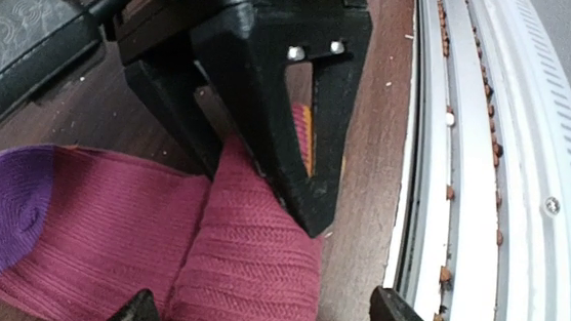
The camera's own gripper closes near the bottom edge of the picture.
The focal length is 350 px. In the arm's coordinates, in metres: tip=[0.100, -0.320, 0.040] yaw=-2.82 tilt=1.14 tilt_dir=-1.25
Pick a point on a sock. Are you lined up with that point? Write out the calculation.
Sock: pixel (64, 231)
Spot straight below the gripper: (264, 306)
Gap right in the image ≈ -0.086 m
Gap up in the image ≈ 0.029 m
Image right, in the arm's axes = (cos(yaw), sin(yaw)) = (cos(-2.82), sin(-2.82)) = (-0.949, -0.316)
Image up, in the arm's axes = (-sin(yaw), cos(yaw)) = (0.316, -0.949)
Move = gap right × image right + gap up × image up = -0.086 × (-0.949, -0.316) + 0.029 × (0.316, -0.949) = (0.091, 0.000) m
Goal = tip + move = (0.100, -0.320) + (0.091, 0.000) = (0.191, -0.320) m
Distance to move = √(0.091² + 0.000²) = 0.091 m
Lined up (within 0.02 m)? 0.091 ≥ 0.02, so no
